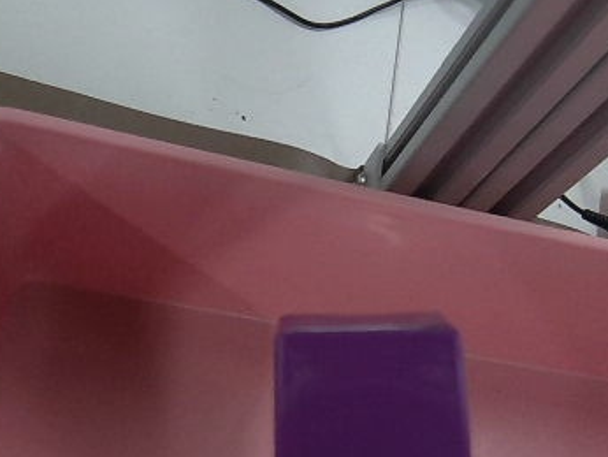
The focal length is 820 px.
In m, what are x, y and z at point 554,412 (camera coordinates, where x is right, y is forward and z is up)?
(0.106, 0.342, -0.078)

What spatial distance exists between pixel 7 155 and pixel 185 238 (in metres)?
0.063

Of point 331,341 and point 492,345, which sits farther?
point 492,345

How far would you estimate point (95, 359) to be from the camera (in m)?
0.300

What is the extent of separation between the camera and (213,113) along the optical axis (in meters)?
0.492

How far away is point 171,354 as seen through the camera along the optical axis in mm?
309

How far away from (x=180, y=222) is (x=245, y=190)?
3.1 cm

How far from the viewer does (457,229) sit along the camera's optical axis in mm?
256

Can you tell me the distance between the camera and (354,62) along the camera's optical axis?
0.537 meters

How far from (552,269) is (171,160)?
5.20 inches

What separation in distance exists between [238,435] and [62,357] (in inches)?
2.77

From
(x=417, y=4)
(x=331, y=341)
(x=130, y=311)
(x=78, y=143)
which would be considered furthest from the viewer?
(x=417, y=4)

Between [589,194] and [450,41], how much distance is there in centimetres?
14.0

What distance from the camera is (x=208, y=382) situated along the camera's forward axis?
1.009ft

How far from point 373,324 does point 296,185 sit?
0.113 m

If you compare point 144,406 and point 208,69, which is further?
point 208,69

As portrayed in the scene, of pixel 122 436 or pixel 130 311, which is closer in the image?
pixel 122 436

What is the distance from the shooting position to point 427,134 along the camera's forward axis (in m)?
0.294

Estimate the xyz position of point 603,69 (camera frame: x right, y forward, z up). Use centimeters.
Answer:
(9.1, 25.0, 4.8)

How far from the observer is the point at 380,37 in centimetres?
55.2

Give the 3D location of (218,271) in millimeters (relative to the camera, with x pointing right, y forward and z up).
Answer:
(-30, 292, -15)

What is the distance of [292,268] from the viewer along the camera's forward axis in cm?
28.6

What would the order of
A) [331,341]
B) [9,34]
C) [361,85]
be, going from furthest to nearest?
[361,85], [9,34], [331,341]
